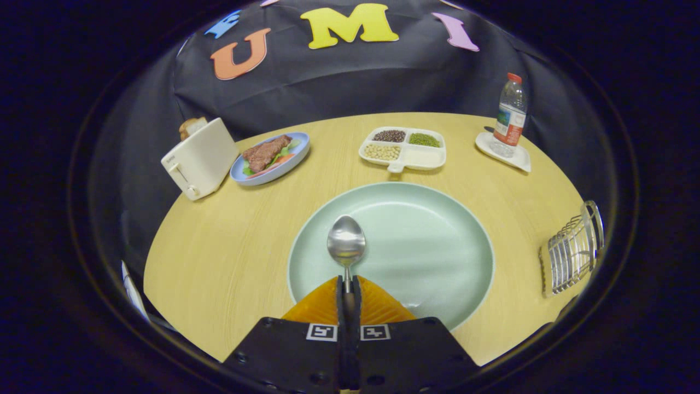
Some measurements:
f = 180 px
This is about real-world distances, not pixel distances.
the point at [408, 299] to the point at [280, 128] straight line: 80.2 cm
the point at [408, 299] depth: 13.5 cm
the point at [389, 85] z-depth: 53.4 cm
range the point at [472, 239] to the point at [295, 312]: 18.6 cm
the point at [295, 312]/the point at [472, 239] farther from lens: the point at [472, 239]
the point at [280, 128] observed depth: 66.2 cm
